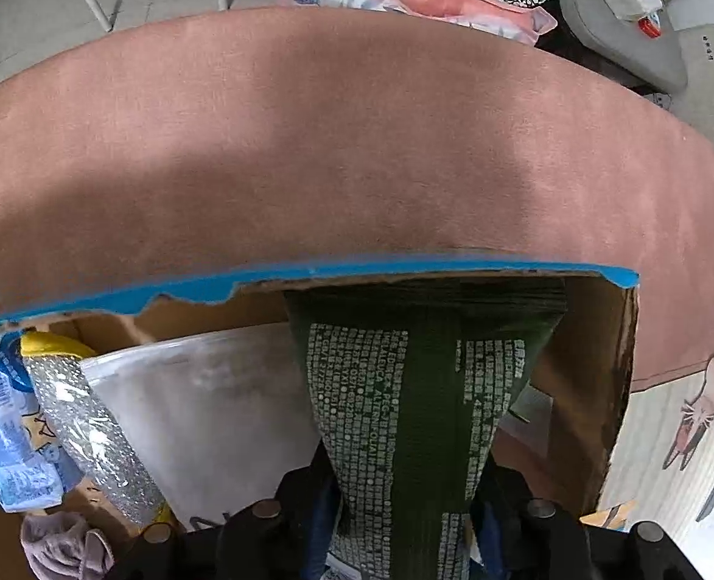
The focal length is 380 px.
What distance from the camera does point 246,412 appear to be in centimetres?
12.4

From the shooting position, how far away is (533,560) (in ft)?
0.182

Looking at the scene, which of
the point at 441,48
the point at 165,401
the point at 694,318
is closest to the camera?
the point at 165,401

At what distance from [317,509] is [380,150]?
15.2 cm

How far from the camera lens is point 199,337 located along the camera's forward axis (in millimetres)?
128

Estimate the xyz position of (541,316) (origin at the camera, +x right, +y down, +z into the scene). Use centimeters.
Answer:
(4.7, 0.6, 8.8)

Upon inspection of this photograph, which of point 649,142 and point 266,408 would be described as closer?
point 266,408

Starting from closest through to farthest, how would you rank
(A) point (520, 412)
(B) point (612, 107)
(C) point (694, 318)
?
(A) point (520, 412) → (B) point (612, 107) → (C) point (694, 318)

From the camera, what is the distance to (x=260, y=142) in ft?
0.520

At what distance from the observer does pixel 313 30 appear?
0.153 metres

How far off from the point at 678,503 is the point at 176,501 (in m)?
0.617

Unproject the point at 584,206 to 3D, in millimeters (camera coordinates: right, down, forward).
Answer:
(139, -57, 198)

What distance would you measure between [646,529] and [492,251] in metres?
0.156

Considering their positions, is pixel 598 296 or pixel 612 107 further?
pixel 612 107

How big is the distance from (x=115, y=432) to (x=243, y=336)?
0.073 meters

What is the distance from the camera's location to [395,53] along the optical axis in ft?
0.532

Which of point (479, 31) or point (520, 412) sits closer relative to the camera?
point (520, 412)

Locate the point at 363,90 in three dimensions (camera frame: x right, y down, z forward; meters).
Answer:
(0.001, -0.097, 0.163)

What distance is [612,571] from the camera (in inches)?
1.95

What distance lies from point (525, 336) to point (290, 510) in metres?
0.071

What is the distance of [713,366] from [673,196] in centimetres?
23.2

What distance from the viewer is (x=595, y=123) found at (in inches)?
7.48

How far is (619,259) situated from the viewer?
0.212 meters
